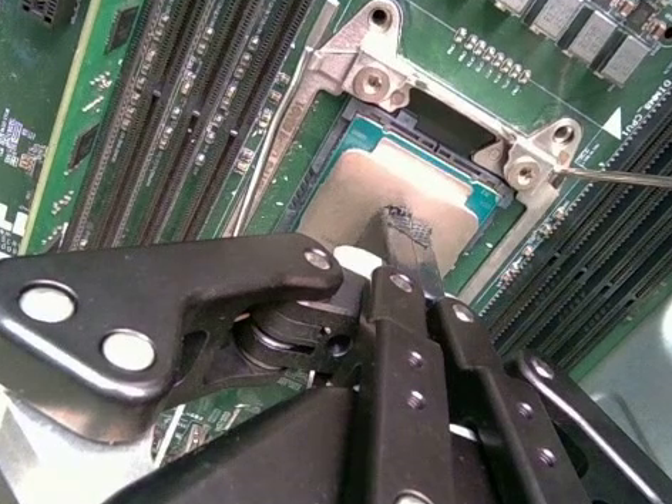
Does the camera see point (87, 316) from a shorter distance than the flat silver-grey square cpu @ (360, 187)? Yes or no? Yes
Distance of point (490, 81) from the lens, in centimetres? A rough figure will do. 14 cm
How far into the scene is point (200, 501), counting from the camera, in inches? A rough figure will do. 2 in
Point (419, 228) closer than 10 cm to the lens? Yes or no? No
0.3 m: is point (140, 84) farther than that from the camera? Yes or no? No
